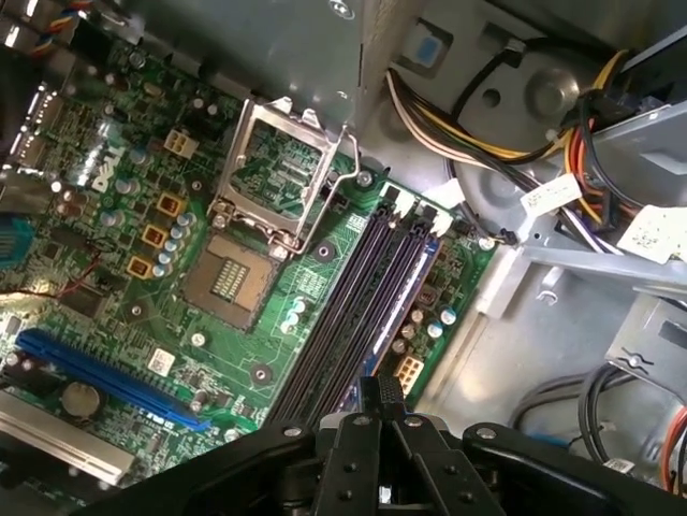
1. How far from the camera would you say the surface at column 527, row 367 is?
0.245 meters.
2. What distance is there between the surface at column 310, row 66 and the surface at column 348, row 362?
0.145 meters.
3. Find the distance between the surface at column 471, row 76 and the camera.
0.226 meters.
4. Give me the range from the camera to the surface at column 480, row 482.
0.086 meters.
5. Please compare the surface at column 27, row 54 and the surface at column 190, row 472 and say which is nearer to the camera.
The surface at column 190, row 472.
